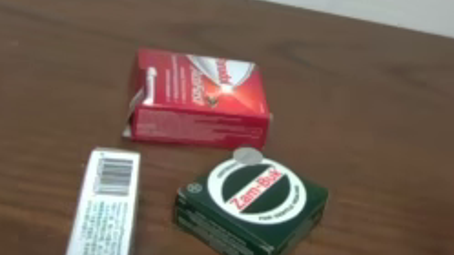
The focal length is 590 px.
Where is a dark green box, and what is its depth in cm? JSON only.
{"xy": [250, 208], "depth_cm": 31.9}
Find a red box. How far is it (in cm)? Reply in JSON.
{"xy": [197, 95], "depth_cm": 38.5}
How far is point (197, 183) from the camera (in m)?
0.328
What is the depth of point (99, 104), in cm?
40.5
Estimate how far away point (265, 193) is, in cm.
33.1
